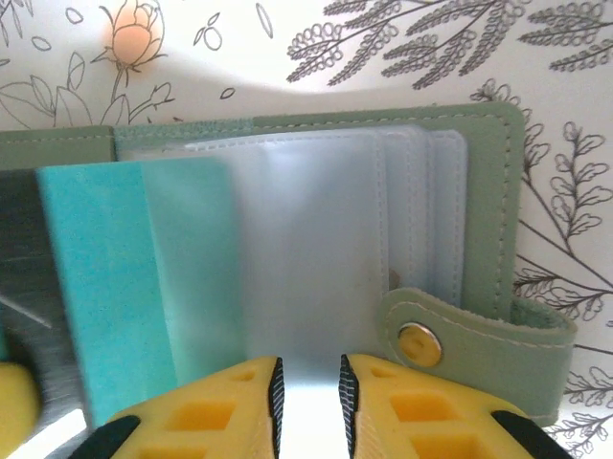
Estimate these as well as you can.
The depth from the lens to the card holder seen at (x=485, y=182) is 0.078 metres.
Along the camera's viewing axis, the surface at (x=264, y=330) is 0.093 metres out.
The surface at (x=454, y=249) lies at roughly 0.078 metres from the camera.
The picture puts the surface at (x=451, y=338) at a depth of 0.071 metres.
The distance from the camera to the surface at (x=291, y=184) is 0.082 metres.
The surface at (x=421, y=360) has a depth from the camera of 0.076 metres.
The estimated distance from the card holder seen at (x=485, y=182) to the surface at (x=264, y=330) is 0.061 metres.
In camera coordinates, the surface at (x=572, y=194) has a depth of 0.075 metres.
